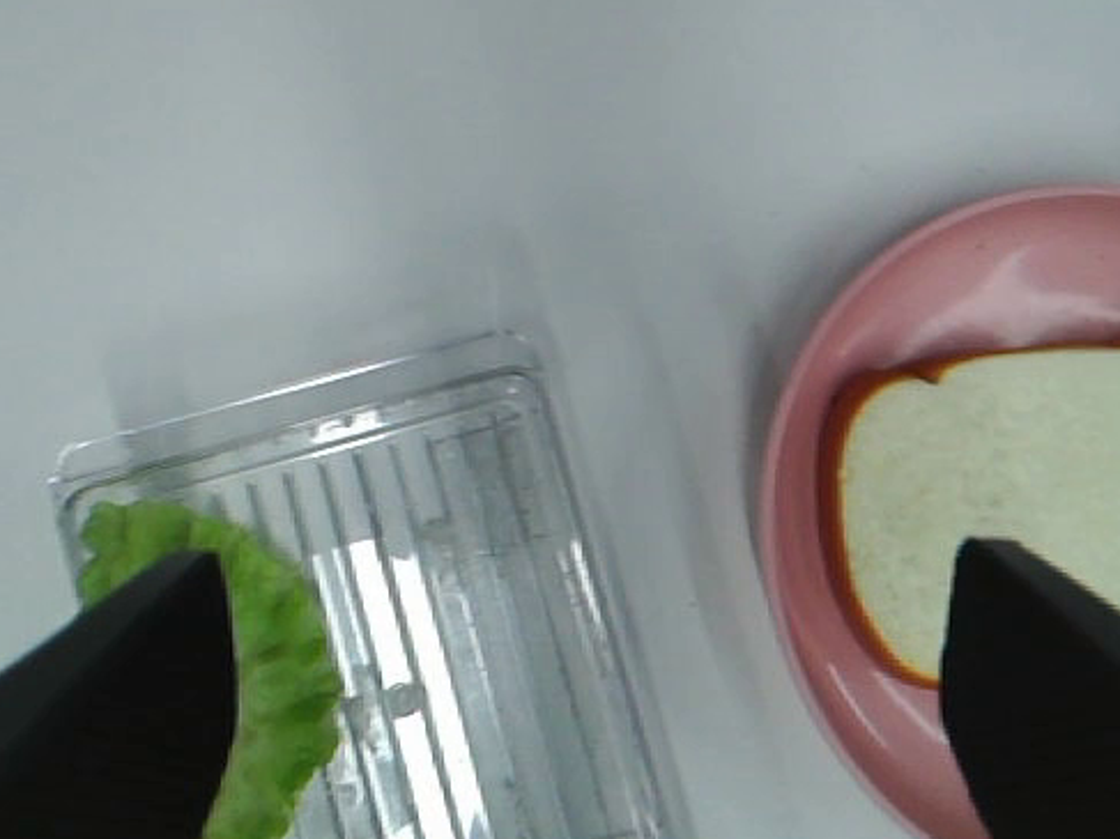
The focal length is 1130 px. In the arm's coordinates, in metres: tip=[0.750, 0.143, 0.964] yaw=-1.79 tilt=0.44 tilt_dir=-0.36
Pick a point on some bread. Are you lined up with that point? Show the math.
Bread: at (1107, 458)
Where the gripper would land: (515, 482)
Offset right in the picture ≈ 0.176 m
Offset up in the picture ≈ 0.011 m
Picture right, in the arm's axes = (cos(yaw), sin(yaw)) = (cos(-1.79), sin(-1.79)) = (-0.217, -0.976)
Picture up, in the arm's axes = (-sin(yaw), cos(yaw)) = (0.976, -0.217)
Move = offset right · picture right + offset up · picture up = 0.176 · (-0.217, -0.976) + 0.011 · (0.976, -0.217) = (-0.027, -0.174) m
Target = tip + move = (0.750, 0.143) + (-0.027, -0.174) = (0.723, -0.031) m
Length of the move = √((-0.027)² + (-0.174)²) = 0.176 m
Lined up (within 0.02 m)? 0.176 ≥ 0.02, so no
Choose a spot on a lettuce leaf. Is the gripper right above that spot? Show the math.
Lettuce leaf: at (290, 688)
Where the gripper would land: (515, 482)
Offset right in the picture ≈ -0.065 m
Offset up in the picture ≈ -0.061 m
Picture right, in the arm's axes = (cos(yaw), sin(yaw)) = (cos(-1.79), sin(-1.79)) = (-0.217, -0.976)
Picture up, in the arm's axes = (-sin(yaw), cos(yaw)) = (0.976, -0.217)
Move = offset right · picture right + offset up · picture up = -0.065 · (-0.217, -0.976) + (-0.061) · (0.976, -0.217) = (-0.045, 0.077) m
Target = tip + move = (0.750, 0.143) + (-0.045, 0.077) = (0.705, 0.220) m
Length of the move = √((-0.045)² + 0.077²) = 0.089 m
Lined up (within 0.02 m)? 0.089 ≥ 0.02, so no
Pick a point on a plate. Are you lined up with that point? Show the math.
Plate: at (1072, 263)
Where the gripper would land: (515, 482)
Offset right in the picture ≈ 0.175 m
Offset up in the picture ≈ 0.073 m
Picture right, in the arm's axes = (cos(yaw), sin(yaw)) = (cos(-1.79), sin(-1.79)) = (-0.217, -0.976)
Picture up, in the arm's axes = (-sin(yaw), cos(yaw)) = (0.976, -0.217)
Move = offset right · picture right + offset up · picture up = 0.175 · (-0.217, -0.976) + 0.073 · (0.976, -0.217) = (0.033, -0.187) m
Target = tip + move = (0.750, 0.143) + (0.033, -0.187) = (0.783, -0.044) m
Length of the move = √(0.033² + (-0.187)²) = 0.190 m
Lined up (within 0.02 m)? 0.190 ≥ 0.02, so no
